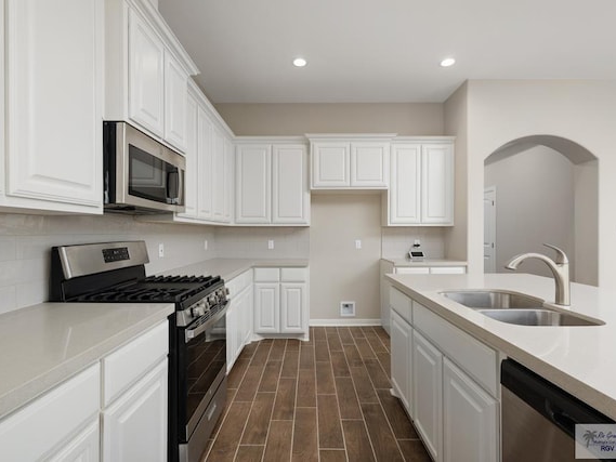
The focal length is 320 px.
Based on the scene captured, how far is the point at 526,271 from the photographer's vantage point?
5.18 meters

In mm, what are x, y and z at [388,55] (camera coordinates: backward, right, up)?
(-3224, 811, 1776)

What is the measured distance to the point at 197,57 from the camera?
10.8 ft

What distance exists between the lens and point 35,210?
47.5 inches

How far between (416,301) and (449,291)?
196 millimetres

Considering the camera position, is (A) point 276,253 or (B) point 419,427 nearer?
(B) point 419,427

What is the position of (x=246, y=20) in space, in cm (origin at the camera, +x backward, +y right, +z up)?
(-269, -52, 178)

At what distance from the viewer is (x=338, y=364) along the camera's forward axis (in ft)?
10.2

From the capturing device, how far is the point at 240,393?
2.55 metres

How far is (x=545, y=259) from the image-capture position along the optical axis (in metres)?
1.45

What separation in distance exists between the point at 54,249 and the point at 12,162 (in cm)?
71

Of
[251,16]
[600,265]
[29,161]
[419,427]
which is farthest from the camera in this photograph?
[600,265]

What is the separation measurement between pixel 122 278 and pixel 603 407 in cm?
225

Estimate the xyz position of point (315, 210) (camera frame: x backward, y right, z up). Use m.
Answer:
(-4.43, 0.10, 0.29)

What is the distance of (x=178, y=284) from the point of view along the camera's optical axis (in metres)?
2.01

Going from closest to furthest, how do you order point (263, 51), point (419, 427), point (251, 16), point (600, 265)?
point (419, 427), point (251, 16), point (263, 51), point (600, 265)

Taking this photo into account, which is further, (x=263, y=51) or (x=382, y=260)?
(x=382, y=260)

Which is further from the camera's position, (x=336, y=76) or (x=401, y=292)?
(x=336, y=76)

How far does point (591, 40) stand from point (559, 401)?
374 cm

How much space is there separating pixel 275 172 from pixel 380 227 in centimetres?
162

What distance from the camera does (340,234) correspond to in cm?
443

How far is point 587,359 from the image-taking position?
2.76 ft

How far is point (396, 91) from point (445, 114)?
0.84 m
